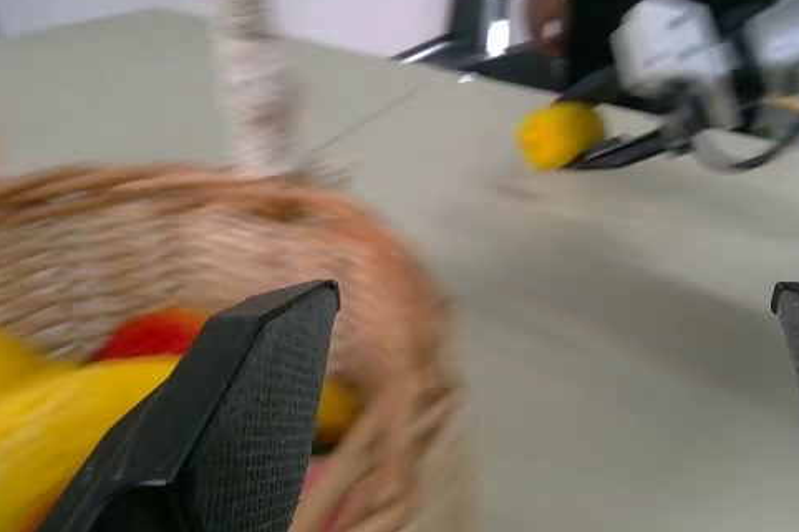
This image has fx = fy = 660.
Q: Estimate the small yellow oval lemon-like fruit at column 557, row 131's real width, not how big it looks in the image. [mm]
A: roughly 39 millimetres
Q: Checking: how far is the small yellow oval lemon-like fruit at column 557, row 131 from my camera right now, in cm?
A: roughly 44.3 centimetres
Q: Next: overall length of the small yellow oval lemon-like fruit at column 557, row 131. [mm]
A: roughly 59 millimetres
